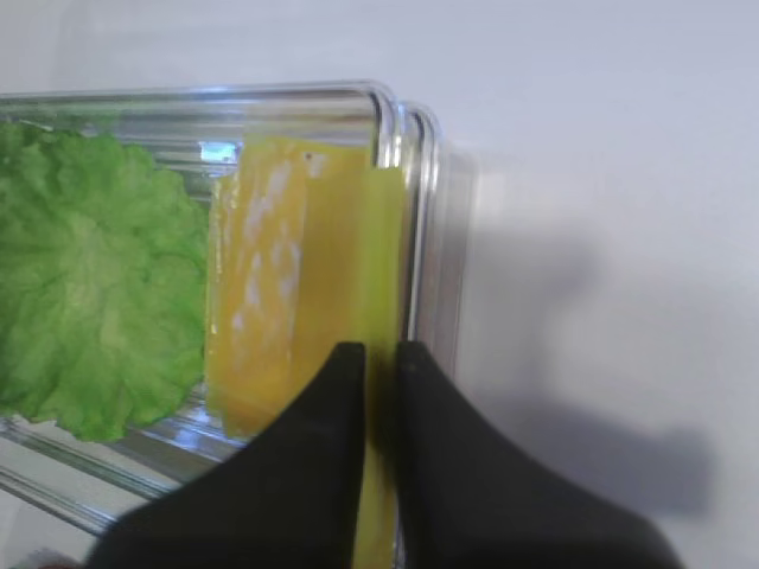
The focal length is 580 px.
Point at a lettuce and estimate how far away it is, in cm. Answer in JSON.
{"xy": [103, 234], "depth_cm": 22.8}
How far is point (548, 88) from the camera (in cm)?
18.3
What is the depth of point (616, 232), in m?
0.175
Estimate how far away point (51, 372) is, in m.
0.236
